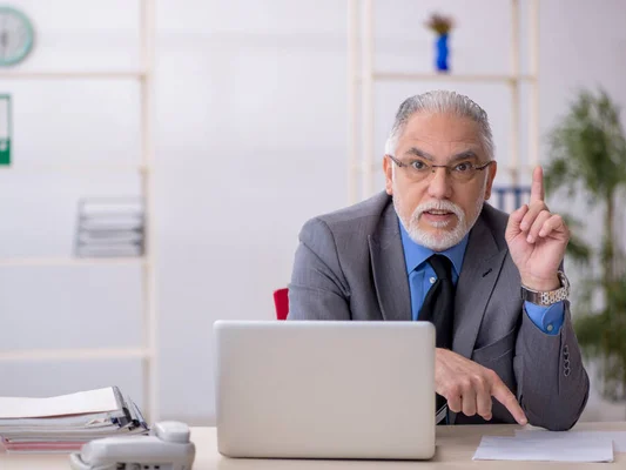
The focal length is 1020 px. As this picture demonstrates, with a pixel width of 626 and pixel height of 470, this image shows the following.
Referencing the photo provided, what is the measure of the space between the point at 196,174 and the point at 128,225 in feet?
2.72

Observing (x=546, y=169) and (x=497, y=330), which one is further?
(x=546, y=169)

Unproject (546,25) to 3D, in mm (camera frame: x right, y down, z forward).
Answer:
(1275, -1144, 5578)

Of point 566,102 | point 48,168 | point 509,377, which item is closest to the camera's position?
point 509,377

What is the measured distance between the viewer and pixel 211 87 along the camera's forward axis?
5.39m

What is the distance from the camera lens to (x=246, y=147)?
17.8ft

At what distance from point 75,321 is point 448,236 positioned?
10.9 feet

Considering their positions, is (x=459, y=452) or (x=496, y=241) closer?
(x=459, y=452)

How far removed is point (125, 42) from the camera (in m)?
5.34

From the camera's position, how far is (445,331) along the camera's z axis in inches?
93.7

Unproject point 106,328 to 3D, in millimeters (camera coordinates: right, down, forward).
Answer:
(-1081, 488, 5341)

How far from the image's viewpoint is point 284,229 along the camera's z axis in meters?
5.46

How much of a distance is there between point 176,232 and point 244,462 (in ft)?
12.3

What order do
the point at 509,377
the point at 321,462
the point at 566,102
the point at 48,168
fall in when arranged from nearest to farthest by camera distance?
the point at 321,462 → the point at 509,377 → the point at 48,168 → the point at 566,102

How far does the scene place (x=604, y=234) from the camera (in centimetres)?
536

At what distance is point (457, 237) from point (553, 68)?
345 centimetres

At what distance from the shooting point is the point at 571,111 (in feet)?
17.7

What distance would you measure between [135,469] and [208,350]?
3.87 meters

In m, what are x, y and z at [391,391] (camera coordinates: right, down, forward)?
(0.13, 0.26, 1.67)

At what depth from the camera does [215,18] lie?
538 centimetres

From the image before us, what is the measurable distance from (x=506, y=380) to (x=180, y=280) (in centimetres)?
328

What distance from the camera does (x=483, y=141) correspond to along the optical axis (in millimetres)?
2409
